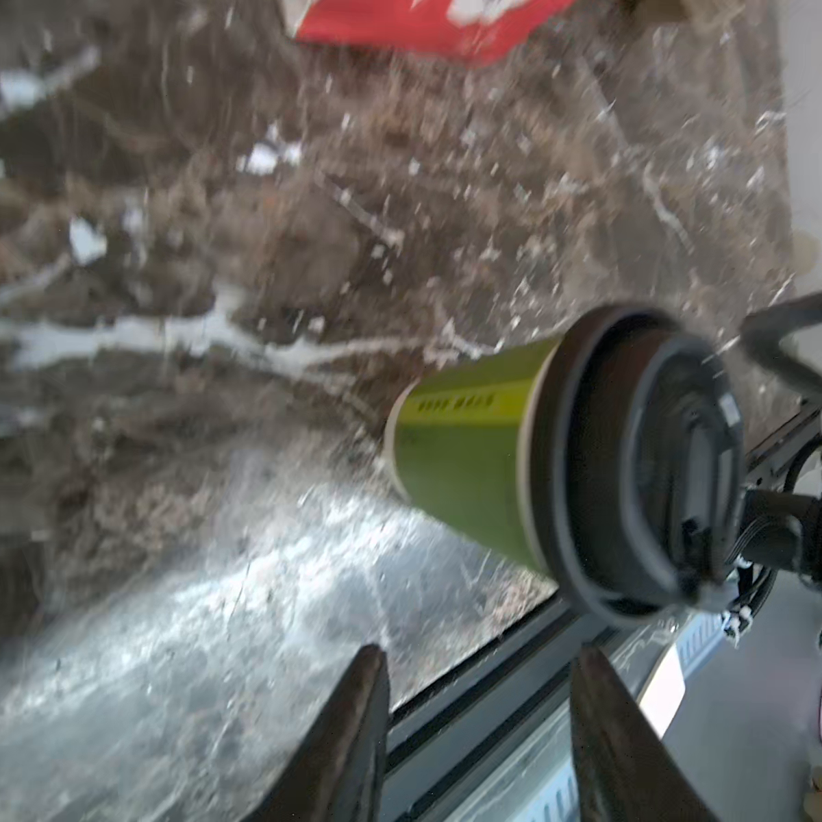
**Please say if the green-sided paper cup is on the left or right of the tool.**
Right

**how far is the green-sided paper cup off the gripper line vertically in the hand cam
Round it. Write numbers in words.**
Up one inch

